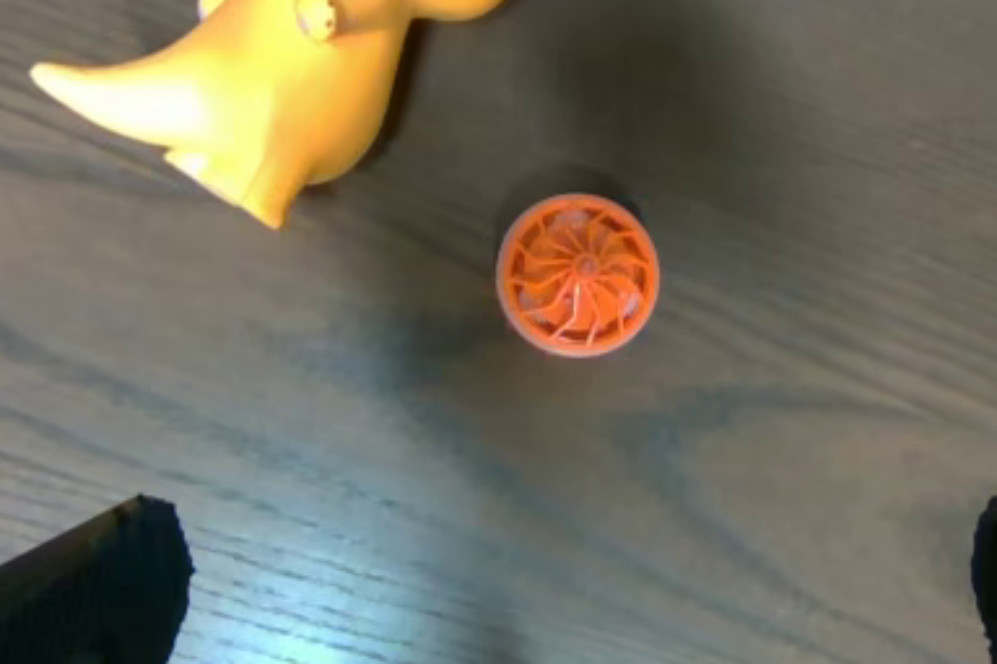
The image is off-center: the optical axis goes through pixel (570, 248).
Operator: Please determine the vector pointing from the gripper's fingertips to the yellow dinosaur toy, with components in millimeters along the camera axes (x forward, y left, z up).
Robot: (130, 83, 75)
Operator: What translation, in millimeters, carries the fingertip point onto the orange disc? Express it along the camera axes: x forward, y left, z up.
Robot: (166, -3, 31)
